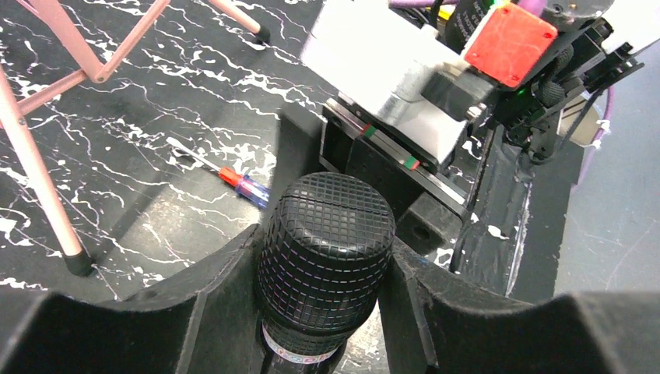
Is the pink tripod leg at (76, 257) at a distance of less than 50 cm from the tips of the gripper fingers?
Yes.
